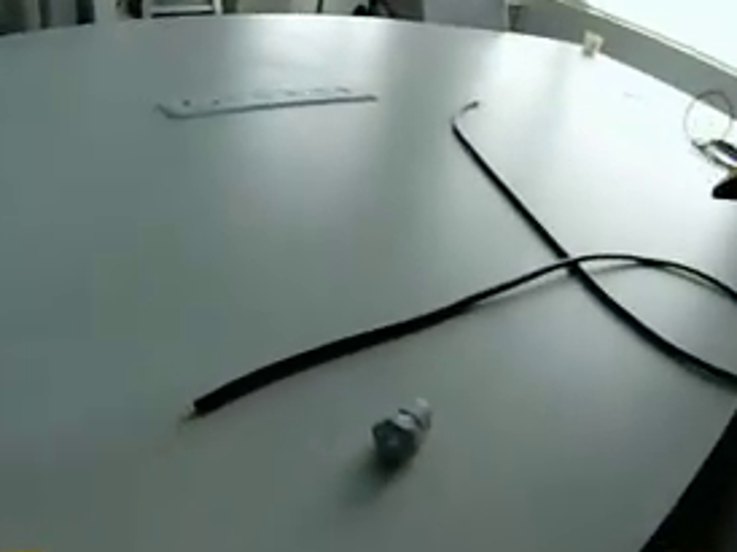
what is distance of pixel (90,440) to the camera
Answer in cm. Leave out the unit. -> 23.6
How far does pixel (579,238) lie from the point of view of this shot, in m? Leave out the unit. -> 0.511
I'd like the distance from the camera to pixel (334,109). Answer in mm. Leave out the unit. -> 680
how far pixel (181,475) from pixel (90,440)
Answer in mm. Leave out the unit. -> 49
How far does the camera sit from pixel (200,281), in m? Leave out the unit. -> 0.352
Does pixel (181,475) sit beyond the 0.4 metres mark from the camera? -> No
